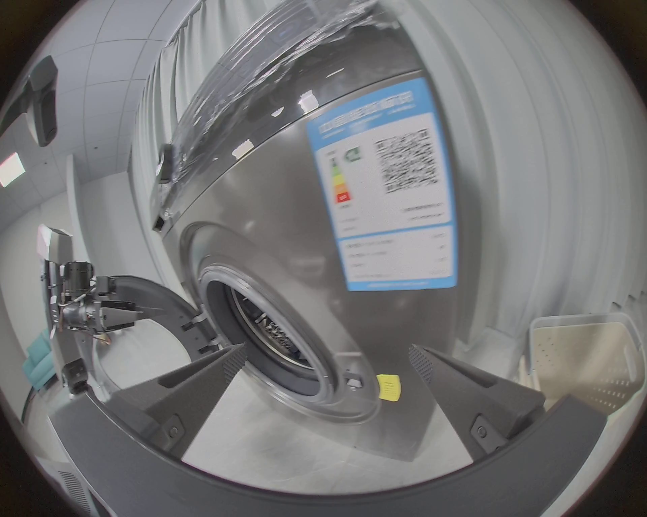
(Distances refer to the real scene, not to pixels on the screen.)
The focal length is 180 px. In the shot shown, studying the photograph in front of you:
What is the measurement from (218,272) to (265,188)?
0.564 ft

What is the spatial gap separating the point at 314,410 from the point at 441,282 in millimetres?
393

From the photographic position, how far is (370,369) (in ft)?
0.490

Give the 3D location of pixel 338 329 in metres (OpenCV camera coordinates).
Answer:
(0.013, 0.063, 0.148)

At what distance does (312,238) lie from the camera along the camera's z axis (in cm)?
11.7

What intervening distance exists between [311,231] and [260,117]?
0.086 metres

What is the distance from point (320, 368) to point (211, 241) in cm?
21.7

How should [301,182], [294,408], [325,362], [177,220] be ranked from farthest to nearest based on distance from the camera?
1. [294,408]
2. [177,220]
3. [325,362]
4. [301,182]

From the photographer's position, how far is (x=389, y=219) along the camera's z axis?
0.088m

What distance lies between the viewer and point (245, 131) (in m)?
0.103

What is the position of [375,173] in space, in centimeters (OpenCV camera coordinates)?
(2.6, -4.3, 8.1)

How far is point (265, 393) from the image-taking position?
473 millimetres

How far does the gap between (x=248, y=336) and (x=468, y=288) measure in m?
0.479

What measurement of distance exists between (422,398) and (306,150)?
0.764 ft

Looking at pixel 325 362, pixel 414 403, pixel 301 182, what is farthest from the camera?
pixel 325 362

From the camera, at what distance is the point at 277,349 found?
436 millimetres

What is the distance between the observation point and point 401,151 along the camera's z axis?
0.233 ft

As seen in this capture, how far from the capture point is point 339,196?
0.314ft

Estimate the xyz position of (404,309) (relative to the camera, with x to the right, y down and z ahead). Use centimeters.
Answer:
(5.2, 3.3, 10.5)

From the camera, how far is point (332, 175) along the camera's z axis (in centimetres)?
9.3

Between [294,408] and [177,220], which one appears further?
[294,408]

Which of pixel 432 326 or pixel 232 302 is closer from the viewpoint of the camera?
pixel 432 326

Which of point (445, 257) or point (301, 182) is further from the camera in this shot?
point (301, 182)
